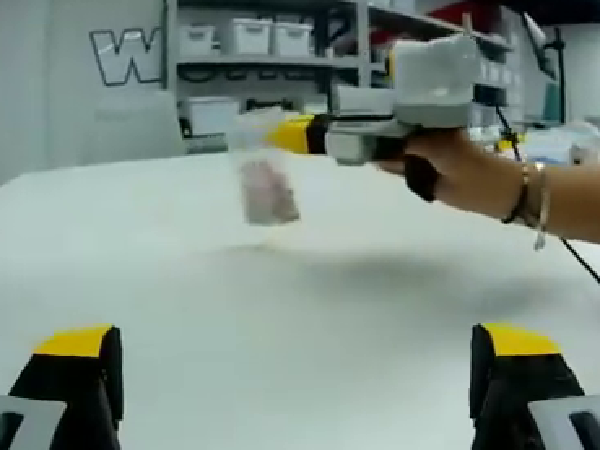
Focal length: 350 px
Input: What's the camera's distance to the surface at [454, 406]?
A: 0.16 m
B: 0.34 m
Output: A
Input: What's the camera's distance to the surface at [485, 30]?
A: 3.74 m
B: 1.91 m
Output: A
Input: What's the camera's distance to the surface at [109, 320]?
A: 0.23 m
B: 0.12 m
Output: A
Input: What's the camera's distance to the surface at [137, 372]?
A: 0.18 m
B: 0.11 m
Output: A
